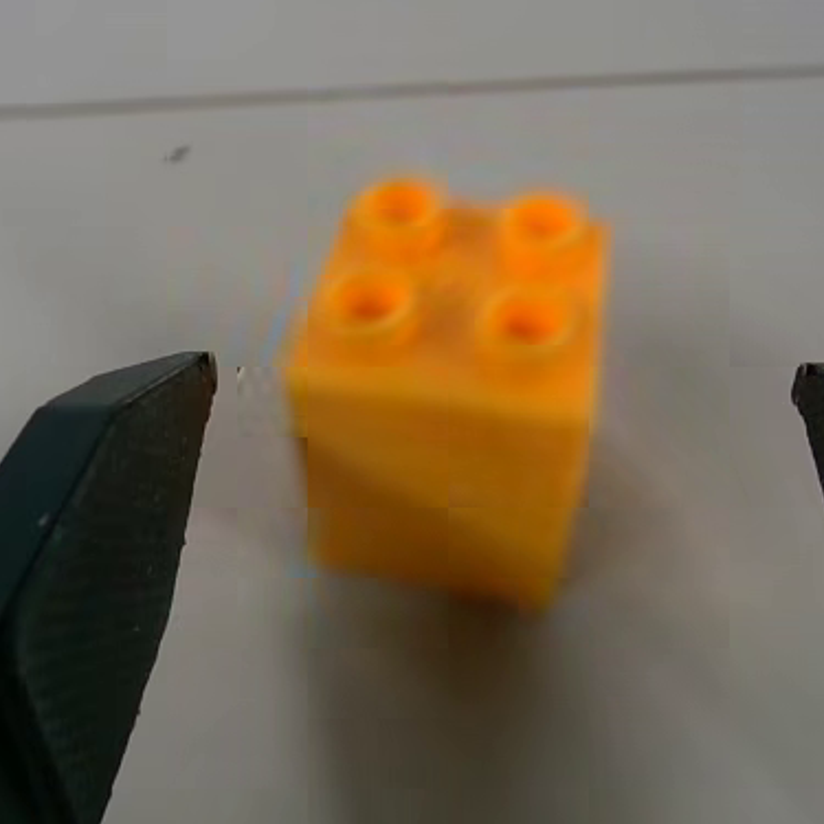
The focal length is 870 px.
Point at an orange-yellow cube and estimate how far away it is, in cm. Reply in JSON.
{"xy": [449, 387], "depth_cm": 9.1}
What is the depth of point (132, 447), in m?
0.076
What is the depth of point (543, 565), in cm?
10.5
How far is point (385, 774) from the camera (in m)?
0.096
